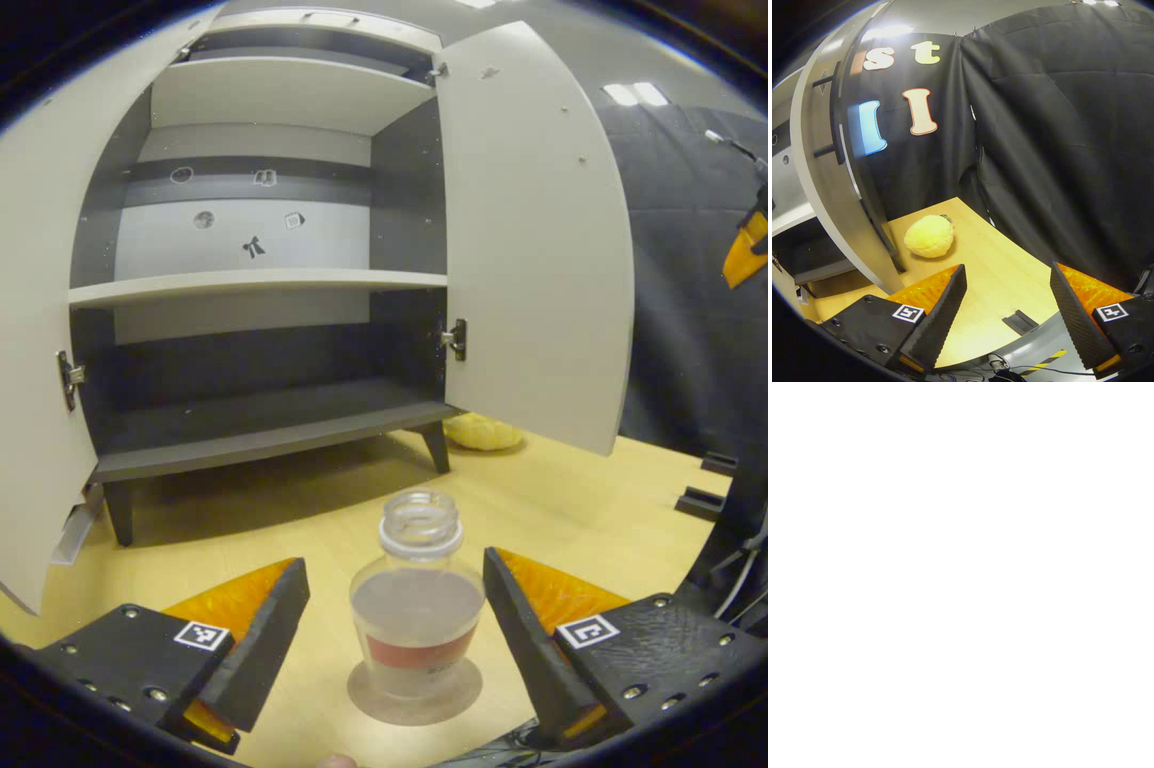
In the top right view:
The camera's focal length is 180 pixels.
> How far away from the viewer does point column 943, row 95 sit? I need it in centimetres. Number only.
89.6
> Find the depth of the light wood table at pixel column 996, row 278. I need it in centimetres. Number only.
46.9
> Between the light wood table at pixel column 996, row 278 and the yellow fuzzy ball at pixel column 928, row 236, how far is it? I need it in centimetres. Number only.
26.7
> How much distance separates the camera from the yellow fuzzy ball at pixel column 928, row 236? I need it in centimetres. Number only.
58.4
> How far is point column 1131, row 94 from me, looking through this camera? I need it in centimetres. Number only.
28.5
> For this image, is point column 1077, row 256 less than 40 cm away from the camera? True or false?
False.
